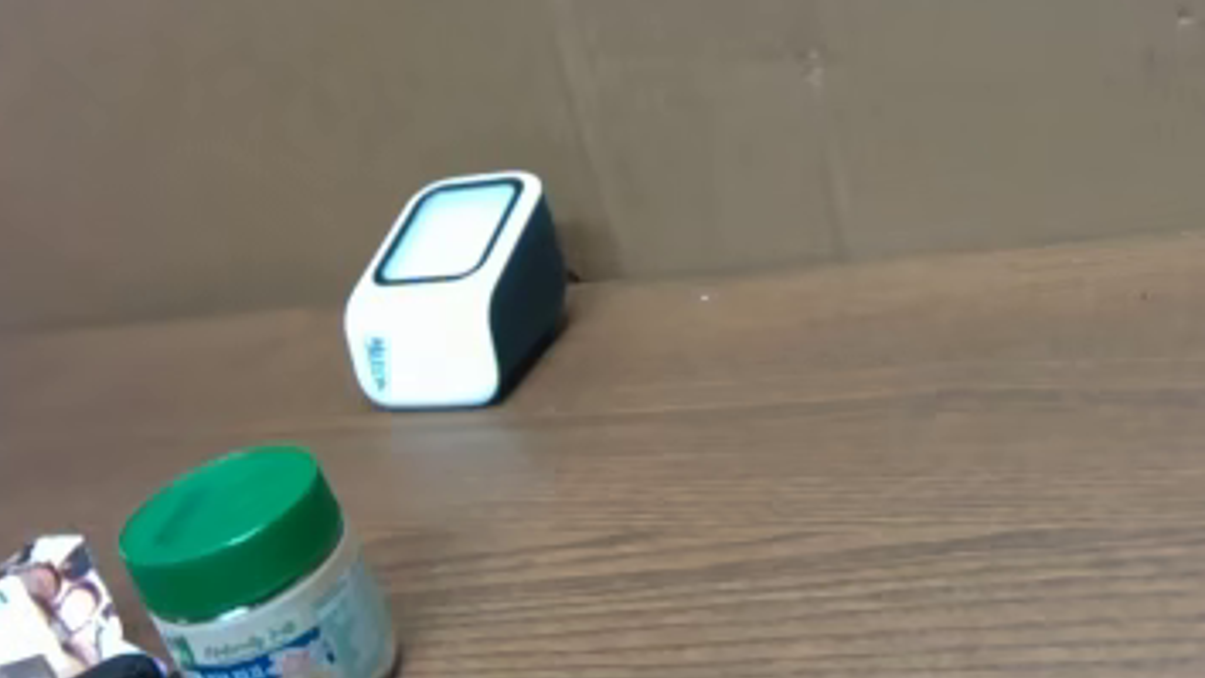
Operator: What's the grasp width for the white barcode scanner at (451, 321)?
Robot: 12.0cm
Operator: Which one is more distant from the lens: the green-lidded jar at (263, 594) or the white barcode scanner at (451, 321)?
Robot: The white barcode scanner
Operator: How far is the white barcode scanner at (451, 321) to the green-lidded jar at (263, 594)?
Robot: 22.9cm
